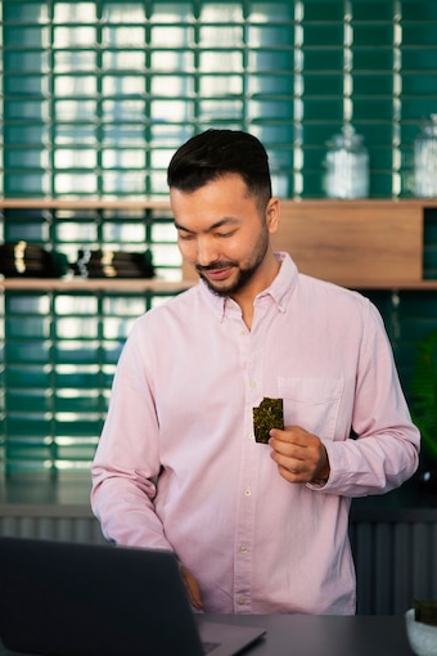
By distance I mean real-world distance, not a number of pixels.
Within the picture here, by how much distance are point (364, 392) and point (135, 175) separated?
2.02 m

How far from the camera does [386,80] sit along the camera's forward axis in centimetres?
418

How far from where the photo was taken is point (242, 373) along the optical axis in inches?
94.4

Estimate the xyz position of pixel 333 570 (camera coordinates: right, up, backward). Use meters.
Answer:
(0.24, -0.50, -2.38)

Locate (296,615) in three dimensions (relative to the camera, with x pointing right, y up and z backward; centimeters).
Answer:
(13, -49, -196)

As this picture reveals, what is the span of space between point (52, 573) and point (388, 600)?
2.22 meters

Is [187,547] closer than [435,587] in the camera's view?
Yes

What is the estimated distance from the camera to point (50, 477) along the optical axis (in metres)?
4.17

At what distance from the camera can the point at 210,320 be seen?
2.46m

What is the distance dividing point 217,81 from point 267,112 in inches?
8.5

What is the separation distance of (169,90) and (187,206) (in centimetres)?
209

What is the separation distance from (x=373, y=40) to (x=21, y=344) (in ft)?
5.59

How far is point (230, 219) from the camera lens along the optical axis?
7.33ft

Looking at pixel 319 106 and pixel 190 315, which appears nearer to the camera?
pixel 190 315

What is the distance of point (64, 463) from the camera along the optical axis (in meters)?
4.28

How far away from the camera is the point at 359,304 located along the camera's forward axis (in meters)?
2.51

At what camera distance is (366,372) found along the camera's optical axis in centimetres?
245

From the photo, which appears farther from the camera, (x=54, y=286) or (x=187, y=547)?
(x=54, y=286)

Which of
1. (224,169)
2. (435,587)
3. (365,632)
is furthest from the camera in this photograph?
(435,587)

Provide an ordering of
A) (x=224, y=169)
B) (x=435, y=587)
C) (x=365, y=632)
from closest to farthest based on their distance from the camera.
(x=365, y=632), (x=224, y=169), (x=435, y=587)

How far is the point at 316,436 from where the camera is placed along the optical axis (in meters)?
2.20

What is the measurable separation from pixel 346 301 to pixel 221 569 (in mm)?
634

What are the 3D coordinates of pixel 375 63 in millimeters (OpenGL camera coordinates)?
(571, 957, -4185)
